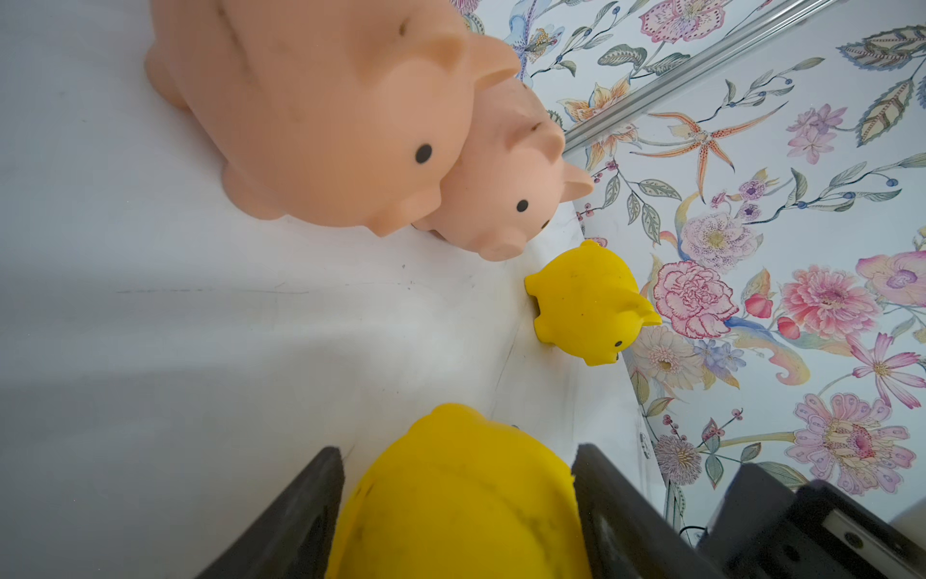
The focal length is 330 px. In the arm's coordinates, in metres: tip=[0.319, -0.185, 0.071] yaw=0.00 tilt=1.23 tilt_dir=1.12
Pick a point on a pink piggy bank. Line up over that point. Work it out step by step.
Pink piggy bank: pixel (509, 179)
Going straight down, the gripper lands at: (328, 472)
Offset right in the image ~ 0.034 m
Offset up in the image ~ 0.135 m
Image right, in the arm's axes = (cos(yaw), sin(yaw)) = (cos(0.00), sin(0.00)) = (1.000, 0.000)
Image up, in the arm's axes = (-sin(yaw), cos(yaw)) = (0.000, 1.000)
Move = offset right * image right + offset up * image up = 0.034 * (1.000, 0.000) + 0.135 * (0.000, 1.000) = (0.034, 0.135) m
Goal = tip + move = (0.319, -0.185) + (0.034, 0.135) = (0.353, -0.050) m
Length of the move = sqrt(0.034**2 + 0.135**2) = 0.139 m
Already lined up (within 0.02 m)? 0.139 >= 0.02, so no
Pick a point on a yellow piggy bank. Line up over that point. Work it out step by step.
Yellow piggy bank: pixel (596, 312)
Going straight down, the gripper lands at: (328, 472)
Offset right in the image ~ 0.210 m
Offset up in the image ~ 0.128 m
Image right, in the arm's axes = (cos(yaw), sin(yaw)) = (cos(0.00), sin(0.00)) = (1.000, 0.000)
Image up, in the arm's axes = (-sin(yaw), cos(yaw)) = (0.000, 1.000)
Move = offset right * image right + offset up * image up = 0.210 * (1.000, 0.000) + 0.128 * (0.000, 1.000) = (0.210, 0.128) m
Goal = tip + move = (0.319, -0.185) + (0.210, 0.128) = (0.529, -0.057) m
Length of the move = sqrt(0.210**2 + 0.128**2) = 0.246 m
Already lined up (within 0.02 m)? 0.246 >= 0.02, so no
